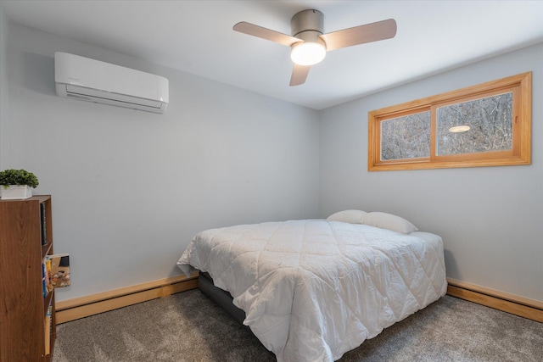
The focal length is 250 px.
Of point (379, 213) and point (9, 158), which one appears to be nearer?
point (9, 158)

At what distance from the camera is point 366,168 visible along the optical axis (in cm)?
346

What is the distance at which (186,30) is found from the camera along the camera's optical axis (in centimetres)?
203

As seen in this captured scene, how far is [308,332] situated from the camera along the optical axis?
125cm

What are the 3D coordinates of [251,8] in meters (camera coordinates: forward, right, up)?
(1.74, -0.14, 1.22)

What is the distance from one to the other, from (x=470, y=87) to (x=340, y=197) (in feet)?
6.55

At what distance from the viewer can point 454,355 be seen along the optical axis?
1645mm

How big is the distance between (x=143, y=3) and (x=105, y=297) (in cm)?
241

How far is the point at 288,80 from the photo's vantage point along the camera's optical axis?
9.74 feet

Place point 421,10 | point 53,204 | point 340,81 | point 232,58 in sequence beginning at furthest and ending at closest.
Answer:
point 340,81
point 232,58
point 53,204
point 421,10

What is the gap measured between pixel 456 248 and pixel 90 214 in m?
3.61

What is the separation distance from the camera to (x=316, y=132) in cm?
412

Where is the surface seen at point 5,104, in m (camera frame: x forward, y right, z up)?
(1.84, -1.97, 0.57)

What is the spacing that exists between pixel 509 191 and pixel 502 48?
1.29 metres

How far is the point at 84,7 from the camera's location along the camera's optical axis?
1.77 metres

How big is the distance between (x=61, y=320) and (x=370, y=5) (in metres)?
3.38

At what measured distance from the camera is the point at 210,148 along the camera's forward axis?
2941 mm

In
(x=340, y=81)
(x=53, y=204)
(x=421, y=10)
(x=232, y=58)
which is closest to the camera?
(x=421, y=10)

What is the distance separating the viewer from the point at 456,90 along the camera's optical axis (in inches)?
104

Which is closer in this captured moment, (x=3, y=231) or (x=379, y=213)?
(x=3, y=231)

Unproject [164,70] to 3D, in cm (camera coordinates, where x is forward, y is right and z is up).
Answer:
(261, -113, 116)

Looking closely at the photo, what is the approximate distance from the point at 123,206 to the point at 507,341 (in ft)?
10.9

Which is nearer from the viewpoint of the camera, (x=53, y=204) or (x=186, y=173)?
(x=53, y=204)
